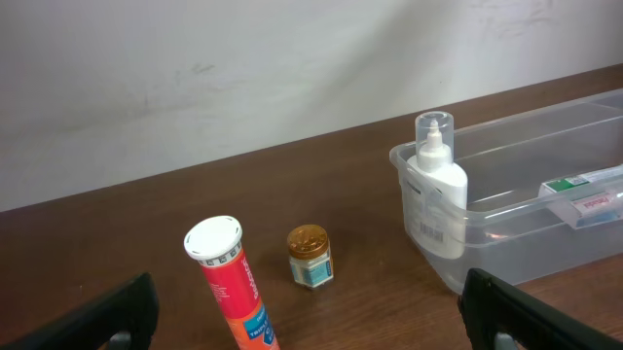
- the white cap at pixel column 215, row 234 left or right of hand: left
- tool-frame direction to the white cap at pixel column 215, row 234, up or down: down
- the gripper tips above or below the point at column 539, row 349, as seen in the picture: above
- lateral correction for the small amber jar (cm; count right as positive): -0.4
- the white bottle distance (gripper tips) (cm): 19.8
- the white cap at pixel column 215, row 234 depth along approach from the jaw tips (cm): 7.5
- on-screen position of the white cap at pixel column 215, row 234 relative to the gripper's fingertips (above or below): above
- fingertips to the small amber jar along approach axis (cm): 16.9
